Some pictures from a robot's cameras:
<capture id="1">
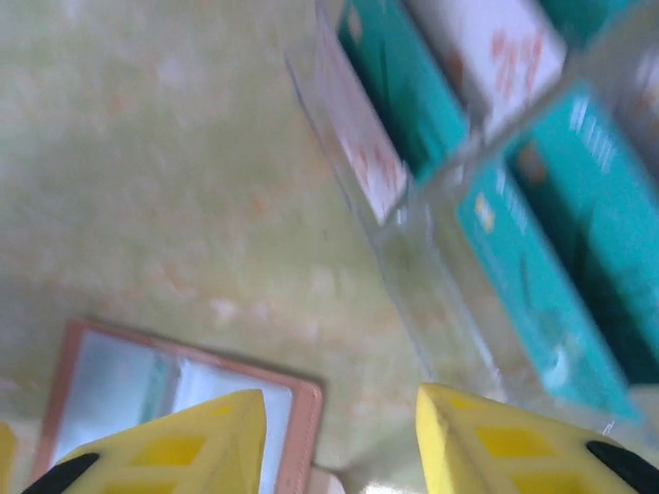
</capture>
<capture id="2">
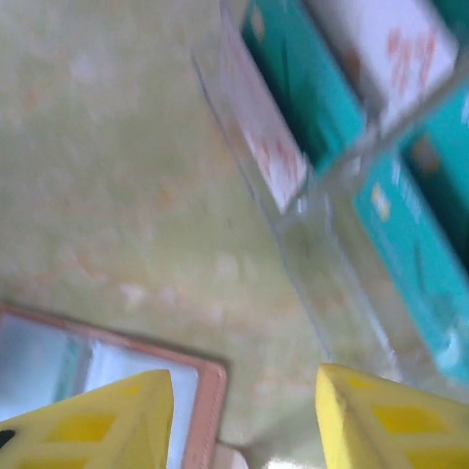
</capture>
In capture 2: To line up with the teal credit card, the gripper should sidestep right.
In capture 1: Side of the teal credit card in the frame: right.
